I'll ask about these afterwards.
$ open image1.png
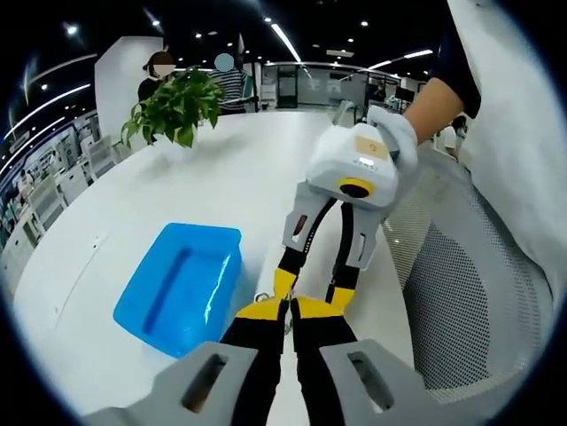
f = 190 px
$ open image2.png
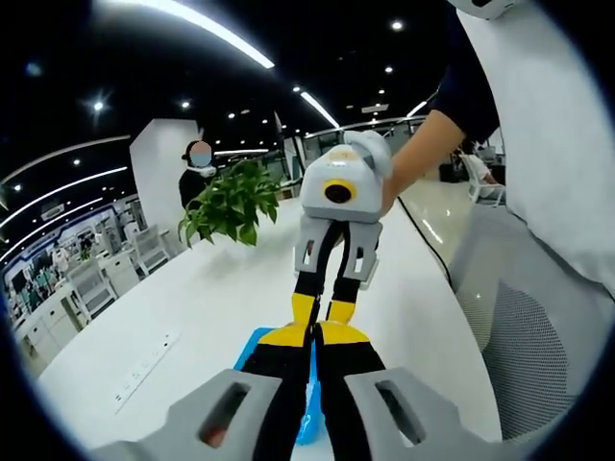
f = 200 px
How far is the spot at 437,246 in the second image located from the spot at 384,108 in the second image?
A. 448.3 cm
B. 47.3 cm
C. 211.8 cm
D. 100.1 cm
A
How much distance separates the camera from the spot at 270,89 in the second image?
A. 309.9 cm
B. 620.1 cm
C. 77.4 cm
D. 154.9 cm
A
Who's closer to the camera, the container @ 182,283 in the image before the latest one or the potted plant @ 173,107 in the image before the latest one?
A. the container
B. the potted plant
A
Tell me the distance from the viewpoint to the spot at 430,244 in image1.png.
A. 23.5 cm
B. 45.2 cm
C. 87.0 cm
A
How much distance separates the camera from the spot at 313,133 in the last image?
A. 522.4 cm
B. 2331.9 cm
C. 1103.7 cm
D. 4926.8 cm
A
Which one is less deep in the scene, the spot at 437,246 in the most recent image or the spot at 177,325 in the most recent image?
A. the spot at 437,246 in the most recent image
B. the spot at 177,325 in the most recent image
B
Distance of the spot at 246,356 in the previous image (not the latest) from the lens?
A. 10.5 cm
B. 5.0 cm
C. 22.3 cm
B
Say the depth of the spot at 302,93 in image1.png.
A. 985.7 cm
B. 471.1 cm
B
